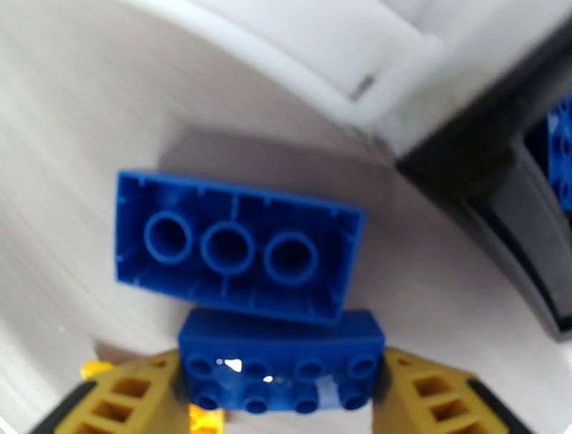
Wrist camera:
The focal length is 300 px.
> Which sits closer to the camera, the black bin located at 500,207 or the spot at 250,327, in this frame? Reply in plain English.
Looks like the black bin located at 500,207.
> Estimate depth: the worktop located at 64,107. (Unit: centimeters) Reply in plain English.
Looks like 8.4 cm.
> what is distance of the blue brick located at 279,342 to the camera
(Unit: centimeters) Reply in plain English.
Approximately 7.8 cm.
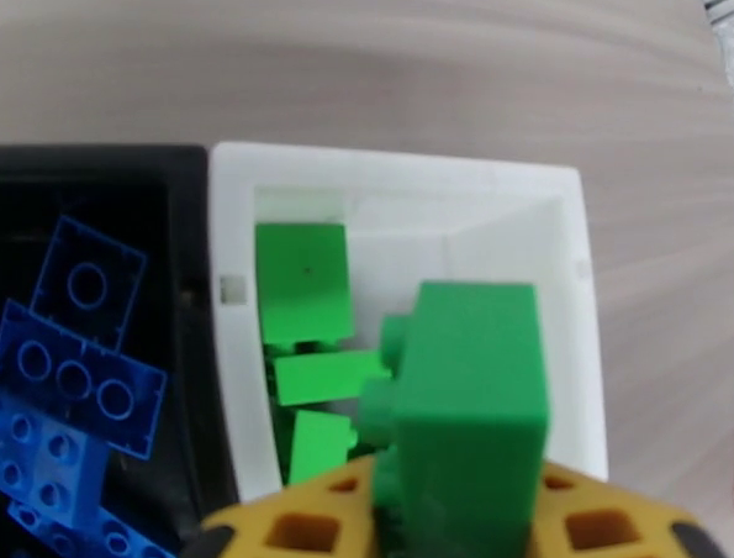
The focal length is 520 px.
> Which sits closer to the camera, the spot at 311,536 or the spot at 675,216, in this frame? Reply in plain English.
Looks like the spot at 311,536.
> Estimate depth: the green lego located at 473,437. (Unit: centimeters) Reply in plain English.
Looks like 5.6 cm.
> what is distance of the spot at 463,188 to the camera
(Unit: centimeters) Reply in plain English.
Approximately 14.8 cm.
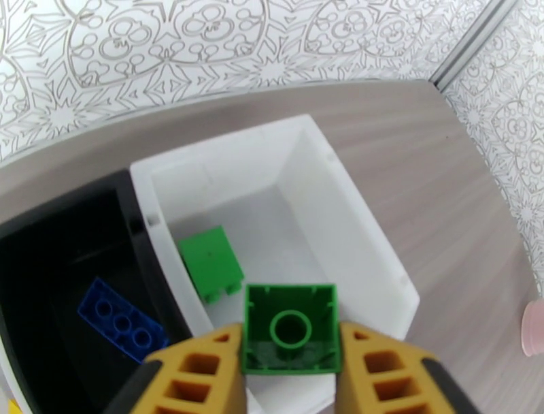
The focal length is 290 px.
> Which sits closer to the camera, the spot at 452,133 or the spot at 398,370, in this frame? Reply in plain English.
Looks like the spot at 398,370.
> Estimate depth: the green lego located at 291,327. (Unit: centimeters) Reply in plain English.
Looks like 9.3 cm.
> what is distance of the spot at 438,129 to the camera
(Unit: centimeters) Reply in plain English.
Approximately 36.8 cm.
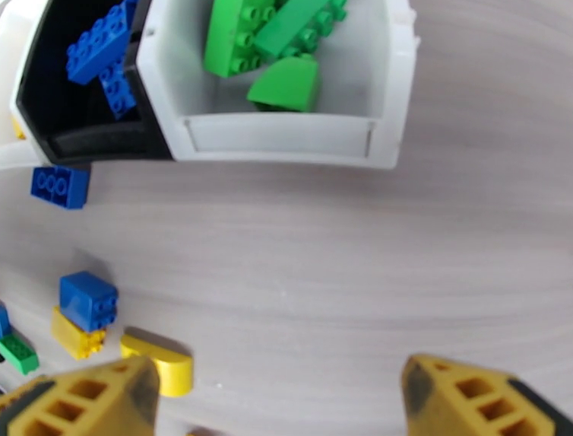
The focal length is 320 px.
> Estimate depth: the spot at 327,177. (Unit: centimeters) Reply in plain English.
Looks like 18.7 cm.
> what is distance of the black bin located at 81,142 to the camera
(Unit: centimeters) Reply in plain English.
Approximately 17.3 cm.
